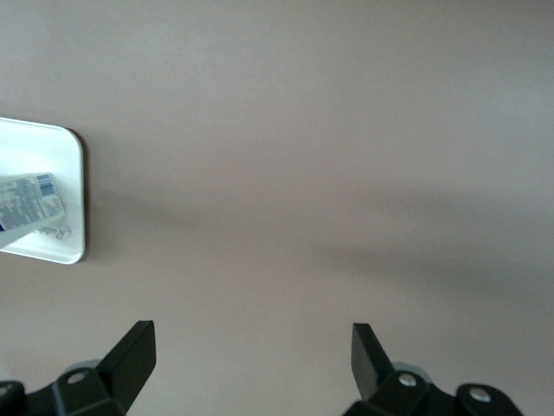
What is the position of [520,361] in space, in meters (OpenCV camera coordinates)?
(0.354, 0.224, 0.487)

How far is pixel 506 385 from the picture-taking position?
1.641ft

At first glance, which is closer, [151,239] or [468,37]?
[468,37]

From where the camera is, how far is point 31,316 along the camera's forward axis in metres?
0.599

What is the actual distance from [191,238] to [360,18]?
1.227ft

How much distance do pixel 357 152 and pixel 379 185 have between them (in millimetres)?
54

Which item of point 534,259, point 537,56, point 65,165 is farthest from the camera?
point 65,165

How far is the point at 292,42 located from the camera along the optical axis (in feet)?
1.361

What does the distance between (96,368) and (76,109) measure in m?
0.476

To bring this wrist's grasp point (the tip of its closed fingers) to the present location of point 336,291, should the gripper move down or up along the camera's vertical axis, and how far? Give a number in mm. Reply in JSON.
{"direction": "down", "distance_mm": 63}

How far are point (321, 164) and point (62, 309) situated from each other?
516 mm

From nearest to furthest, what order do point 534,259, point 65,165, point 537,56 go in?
point 537,56 < point 534,259 < point 65,165

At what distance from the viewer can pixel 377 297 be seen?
1.614 ft

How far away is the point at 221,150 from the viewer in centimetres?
46.5

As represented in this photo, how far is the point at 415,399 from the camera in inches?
3.76

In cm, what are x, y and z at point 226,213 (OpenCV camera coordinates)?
(-7.7, 0.6, 49.0)

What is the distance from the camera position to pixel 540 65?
38.4cm

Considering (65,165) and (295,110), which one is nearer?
(295,110)

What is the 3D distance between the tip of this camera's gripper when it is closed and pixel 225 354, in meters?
0.443

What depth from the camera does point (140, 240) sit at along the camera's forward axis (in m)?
0.523

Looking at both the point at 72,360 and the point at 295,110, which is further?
the point at 72,360

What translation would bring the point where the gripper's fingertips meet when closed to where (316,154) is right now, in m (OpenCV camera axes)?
(0.060, -0.133, 0.284)

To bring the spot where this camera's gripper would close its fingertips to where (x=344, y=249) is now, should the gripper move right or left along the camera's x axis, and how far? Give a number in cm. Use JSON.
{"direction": "right", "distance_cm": 10.4}

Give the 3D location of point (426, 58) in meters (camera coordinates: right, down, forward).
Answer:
(0.176, -0.181, 0.398)

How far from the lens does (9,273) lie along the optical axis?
1.901 feet

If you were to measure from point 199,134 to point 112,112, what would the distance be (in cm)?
13.1

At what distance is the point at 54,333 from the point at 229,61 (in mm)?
566
